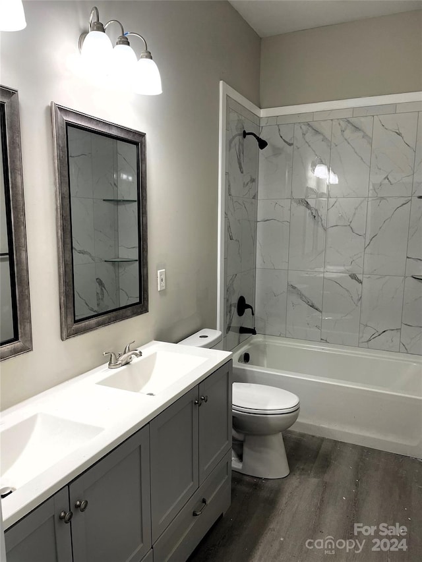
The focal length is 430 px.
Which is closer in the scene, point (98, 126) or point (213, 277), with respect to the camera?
point (98, 126)

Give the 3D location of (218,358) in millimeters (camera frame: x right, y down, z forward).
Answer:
(34, 349, 1939)

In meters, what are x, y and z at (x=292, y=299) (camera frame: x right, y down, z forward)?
(0.68, 0.15, 3.59)

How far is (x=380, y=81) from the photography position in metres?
3.11

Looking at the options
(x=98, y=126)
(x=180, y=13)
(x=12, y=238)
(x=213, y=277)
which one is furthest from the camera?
(x=213, y=277)

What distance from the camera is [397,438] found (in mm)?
2701

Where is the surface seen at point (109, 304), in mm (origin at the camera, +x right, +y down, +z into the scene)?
(-453, 106, 1937)

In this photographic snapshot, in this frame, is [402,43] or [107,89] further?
[402,43]

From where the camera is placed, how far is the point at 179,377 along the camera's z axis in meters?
1.93

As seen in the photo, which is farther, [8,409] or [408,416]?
[408,416]

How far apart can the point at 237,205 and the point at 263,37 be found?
1.41 metres

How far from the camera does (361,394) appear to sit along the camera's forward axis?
2750mm

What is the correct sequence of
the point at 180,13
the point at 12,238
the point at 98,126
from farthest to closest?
the point at 180,13 > the point at 98,126 > the point at 12,238

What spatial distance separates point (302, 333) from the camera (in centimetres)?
358

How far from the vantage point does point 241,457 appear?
2.57 m

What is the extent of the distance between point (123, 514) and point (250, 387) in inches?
55.0

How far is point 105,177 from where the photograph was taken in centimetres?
187

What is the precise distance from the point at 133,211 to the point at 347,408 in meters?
1.86

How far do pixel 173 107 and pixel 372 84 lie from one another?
1.68 meters

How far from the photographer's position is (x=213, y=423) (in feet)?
6.24

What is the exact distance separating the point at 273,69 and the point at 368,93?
777mm

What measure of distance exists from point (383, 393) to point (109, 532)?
198cm

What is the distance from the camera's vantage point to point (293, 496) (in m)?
2.29
